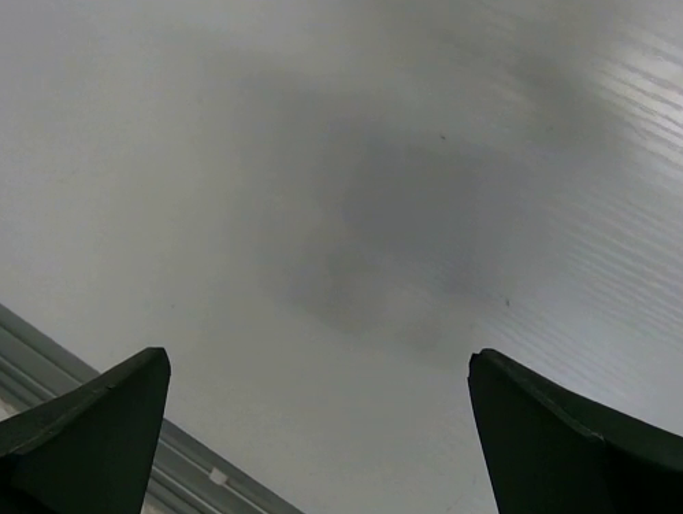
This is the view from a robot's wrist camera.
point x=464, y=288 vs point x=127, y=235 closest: point x=464, y=288
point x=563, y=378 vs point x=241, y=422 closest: point x=563, y=378
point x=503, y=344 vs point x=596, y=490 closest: point x=596, y=490
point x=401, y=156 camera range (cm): 23.1
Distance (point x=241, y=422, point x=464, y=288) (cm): 16.1
